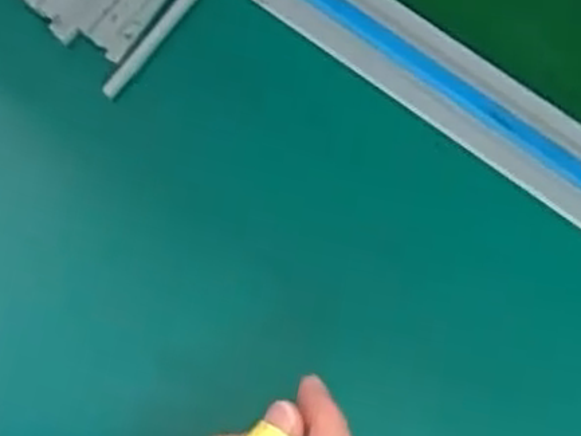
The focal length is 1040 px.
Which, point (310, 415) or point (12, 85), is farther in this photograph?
point (12, 85)

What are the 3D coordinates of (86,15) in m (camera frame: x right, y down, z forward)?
(-0.087, -0.086, 0.447)

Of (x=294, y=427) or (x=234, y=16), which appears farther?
(x=234, y=16)

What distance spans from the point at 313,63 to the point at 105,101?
0.091 metres

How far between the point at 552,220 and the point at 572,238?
1.1 cm

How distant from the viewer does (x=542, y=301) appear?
1.408 feet

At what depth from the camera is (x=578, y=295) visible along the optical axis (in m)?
0.430

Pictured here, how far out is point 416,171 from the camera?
1.455 ft

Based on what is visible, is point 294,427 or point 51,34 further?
point 51,34

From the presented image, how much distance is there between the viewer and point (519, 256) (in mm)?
435

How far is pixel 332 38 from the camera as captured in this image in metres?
0.462

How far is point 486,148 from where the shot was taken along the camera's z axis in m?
0.449

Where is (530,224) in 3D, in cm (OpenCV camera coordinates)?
(10.1, 0.3, 44.0)

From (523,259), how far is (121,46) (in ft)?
0.634

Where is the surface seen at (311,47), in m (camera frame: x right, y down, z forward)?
(0.009, -0.074, 0.458)

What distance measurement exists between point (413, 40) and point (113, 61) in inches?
5.20

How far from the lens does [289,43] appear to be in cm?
45.9

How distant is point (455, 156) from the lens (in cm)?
44.7

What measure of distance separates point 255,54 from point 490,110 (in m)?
0.105

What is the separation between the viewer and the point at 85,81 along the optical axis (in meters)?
0.446

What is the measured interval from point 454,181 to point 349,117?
2.06 inches
